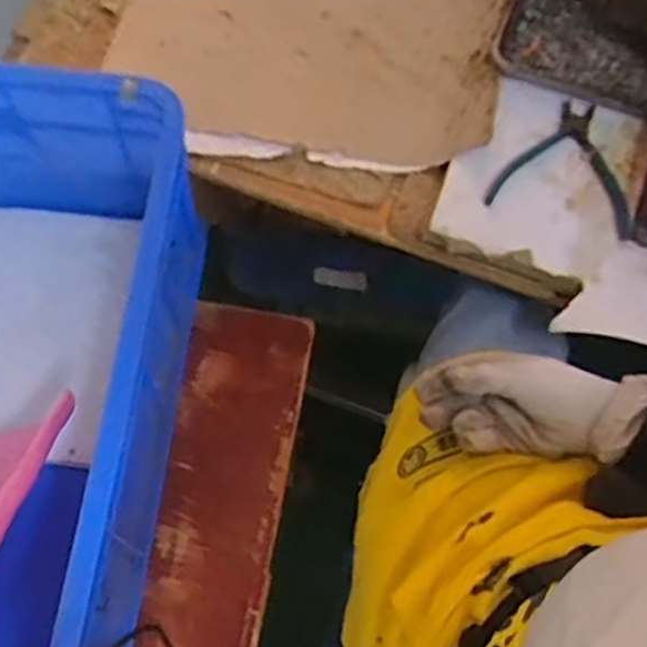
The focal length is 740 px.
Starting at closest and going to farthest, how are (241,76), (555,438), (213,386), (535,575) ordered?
(535,575) → (555,438) → (213,386) → (241,76)

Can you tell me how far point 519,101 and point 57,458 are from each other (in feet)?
1.891

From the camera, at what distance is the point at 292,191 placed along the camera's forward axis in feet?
2.452

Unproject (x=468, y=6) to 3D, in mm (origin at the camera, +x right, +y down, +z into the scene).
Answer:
(153, -335, 836)

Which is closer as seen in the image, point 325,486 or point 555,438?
point 555,438

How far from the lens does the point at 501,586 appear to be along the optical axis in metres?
0.474

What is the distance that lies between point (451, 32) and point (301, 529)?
30.99 inches

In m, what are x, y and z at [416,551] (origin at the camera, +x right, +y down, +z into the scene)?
(0.068, 0.167, 0.530)

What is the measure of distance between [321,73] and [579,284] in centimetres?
37.0

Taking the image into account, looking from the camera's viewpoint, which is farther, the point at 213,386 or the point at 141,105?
the point at 213,386

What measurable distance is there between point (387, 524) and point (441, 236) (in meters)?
0.276

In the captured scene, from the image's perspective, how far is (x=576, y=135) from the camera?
751 millimetres

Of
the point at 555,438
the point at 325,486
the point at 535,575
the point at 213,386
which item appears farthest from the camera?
the point at 325,486

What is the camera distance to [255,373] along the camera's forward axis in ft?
2.489

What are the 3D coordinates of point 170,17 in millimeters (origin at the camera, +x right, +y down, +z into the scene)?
(-167, -327, 829)

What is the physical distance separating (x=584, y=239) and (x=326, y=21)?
1.218ft

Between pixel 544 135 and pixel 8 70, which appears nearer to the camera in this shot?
pixel 8 70

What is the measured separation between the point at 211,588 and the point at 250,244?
73.1cm

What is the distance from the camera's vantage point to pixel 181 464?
711 millimetres

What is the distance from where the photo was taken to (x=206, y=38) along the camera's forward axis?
0.824 metres

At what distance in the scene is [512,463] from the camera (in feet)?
1.909

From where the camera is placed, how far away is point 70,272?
0.764 metres

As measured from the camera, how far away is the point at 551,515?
19.98 inches
